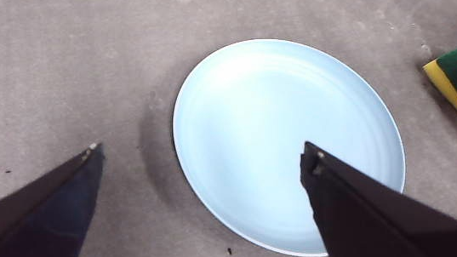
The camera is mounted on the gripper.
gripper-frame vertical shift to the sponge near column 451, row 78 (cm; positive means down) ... 6.9
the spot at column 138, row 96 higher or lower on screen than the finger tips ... higher
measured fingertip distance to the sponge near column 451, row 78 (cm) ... 37.2
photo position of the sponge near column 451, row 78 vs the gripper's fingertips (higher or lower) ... higher
